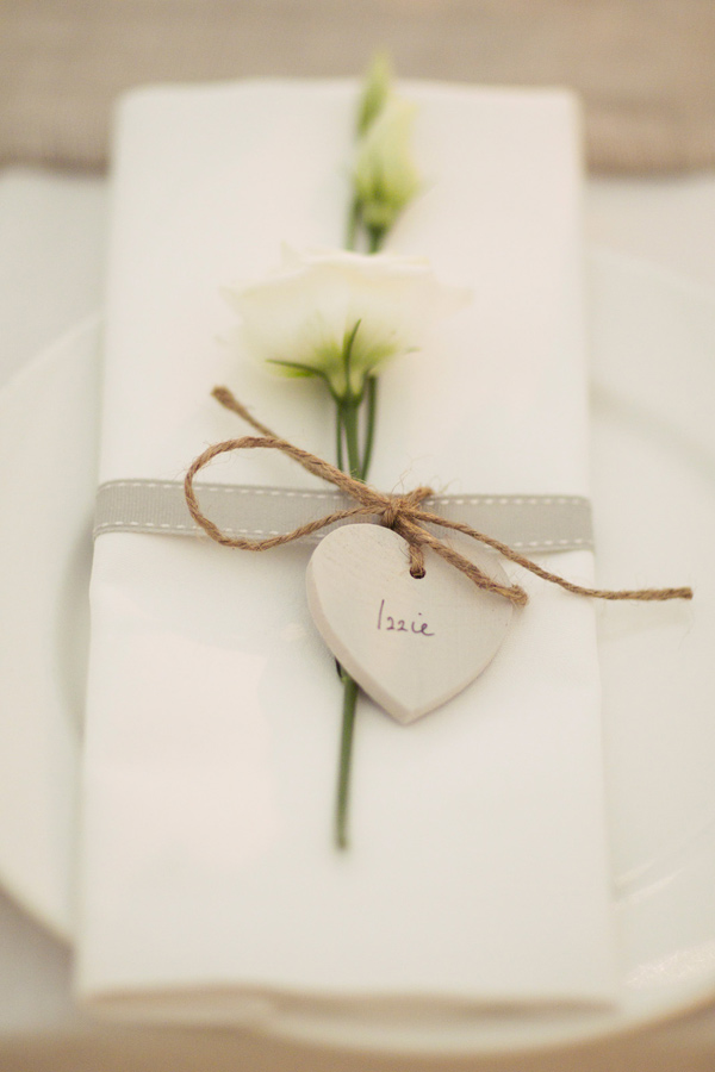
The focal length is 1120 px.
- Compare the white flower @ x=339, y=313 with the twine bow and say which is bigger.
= twine bow
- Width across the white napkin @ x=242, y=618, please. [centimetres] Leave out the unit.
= 12.8
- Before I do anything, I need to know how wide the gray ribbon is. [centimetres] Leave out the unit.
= 1.4
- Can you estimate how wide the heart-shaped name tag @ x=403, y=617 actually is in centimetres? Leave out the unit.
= 5.2
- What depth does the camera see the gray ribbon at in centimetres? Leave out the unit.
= 31.1
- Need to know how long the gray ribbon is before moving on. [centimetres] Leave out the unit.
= 13.7
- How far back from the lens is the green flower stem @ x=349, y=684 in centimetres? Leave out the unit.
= 28.8
